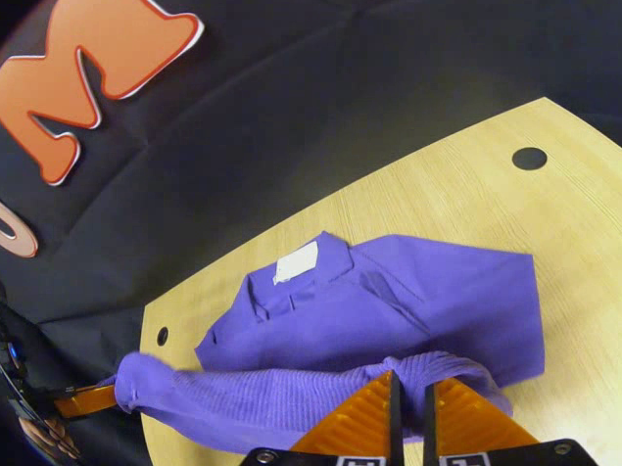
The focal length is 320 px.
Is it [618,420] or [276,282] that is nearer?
[618,420]

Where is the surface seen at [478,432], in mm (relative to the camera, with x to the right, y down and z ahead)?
(48, 75, 72)

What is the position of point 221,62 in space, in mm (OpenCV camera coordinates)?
(-120, -220, 308)

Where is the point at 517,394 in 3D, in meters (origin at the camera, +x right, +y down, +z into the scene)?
(0.183, 0.179, 0.213)

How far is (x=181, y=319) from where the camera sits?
0.633 m

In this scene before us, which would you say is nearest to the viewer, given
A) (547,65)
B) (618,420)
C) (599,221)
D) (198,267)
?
(618,420)

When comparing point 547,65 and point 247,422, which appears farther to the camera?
point 547,65

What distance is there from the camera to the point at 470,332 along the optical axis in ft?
0.932

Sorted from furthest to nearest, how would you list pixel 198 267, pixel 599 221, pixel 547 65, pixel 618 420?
pixel 198 267 → pixel 547 65 → pixel 599 221 → pixel 618 420

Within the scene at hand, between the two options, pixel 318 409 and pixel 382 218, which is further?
pixel 382 218

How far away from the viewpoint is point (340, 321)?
394mm

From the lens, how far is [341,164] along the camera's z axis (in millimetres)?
507

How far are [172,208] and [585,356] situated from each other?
60.5 centimetres

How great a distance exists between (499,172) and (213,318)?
22.63 inches

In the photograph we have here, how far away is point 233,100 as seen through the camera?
1.178ft

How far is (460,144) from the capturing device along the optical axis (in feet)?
1.573

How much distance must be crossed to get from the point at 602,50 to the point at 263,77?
54.8 centimetres

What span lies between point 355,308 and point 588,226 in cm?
32.3

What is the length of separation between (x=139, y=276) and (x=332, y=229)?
0.470 meters

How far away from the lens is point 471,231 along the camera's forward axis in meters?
0.367

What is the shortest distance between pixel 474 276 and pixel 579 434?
0.779 ft

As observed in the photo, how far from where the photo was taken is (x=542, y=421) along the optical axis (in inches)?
7.09

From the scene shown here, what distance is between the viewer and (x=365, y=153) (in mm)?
492
